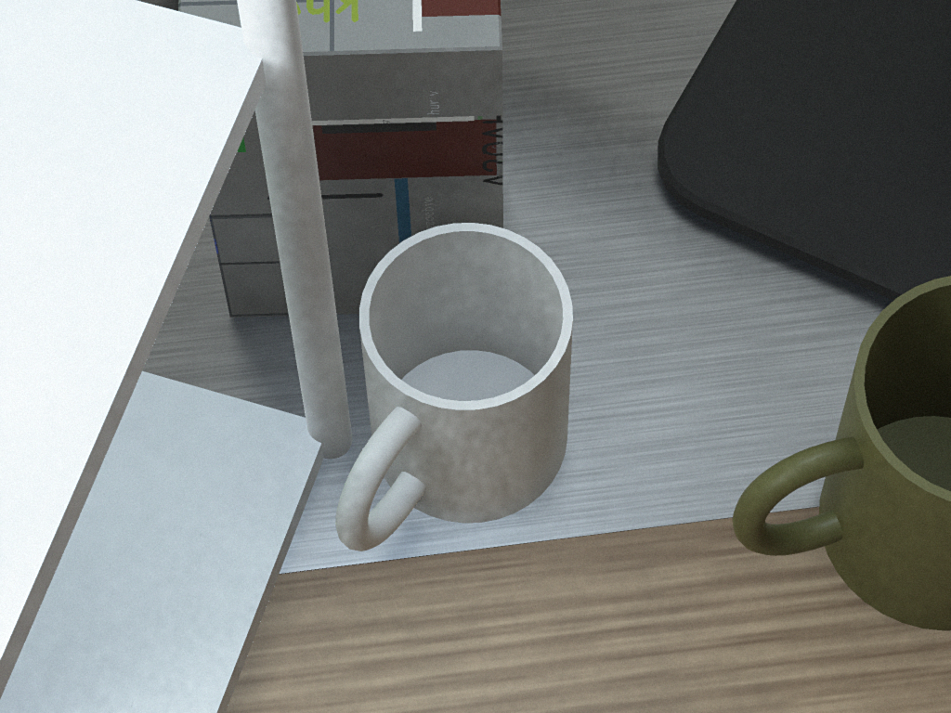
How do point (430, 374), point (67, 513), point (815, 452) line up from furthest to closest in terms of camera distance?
point (430, 374) > point (815, 452) > point (67, 513)

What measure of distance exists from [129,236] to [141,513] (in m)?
0.223

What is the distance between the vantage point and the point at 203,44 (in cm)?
62.0

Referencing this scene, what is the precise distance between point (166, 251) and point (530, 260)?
19.7 centimetres

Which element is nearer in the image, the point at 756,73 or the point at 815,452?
the point at 815,452

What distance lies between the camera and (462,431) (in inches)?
29.54

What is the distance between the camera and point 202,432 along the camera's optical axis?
0.815m

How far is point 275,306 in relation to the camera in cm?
84.1

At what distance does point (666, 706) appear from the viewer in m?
0.781

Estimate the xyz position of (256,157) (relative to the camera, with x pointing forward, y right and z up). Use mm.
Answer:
(758, -67, 61)

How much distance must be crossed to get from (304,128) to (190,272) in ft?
0.705

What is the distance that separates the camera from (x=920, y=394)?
80.7cm

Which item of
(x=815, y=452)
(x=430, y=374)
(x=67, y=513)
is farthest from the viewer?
(x=430, y=374)

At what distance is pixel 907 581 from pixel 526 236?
18.7cm

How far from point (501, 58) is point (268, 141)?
9.2 cm

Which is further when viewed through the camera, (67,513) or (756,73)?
(756,73)

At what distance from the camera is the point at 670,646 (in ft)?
2.593

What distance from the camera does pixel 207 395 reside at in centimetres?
82.1

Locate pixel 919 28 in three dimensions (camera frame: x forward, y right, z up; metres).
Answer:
(0.888, 0.159, 0.118)

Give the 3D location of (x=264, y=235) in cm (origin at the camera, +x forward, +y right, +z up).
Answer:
(79.9, -6.8, 3.9)

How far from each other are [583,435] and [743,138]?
125 millimetres

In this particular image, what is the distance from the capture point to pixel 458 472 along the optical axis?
0.776 m
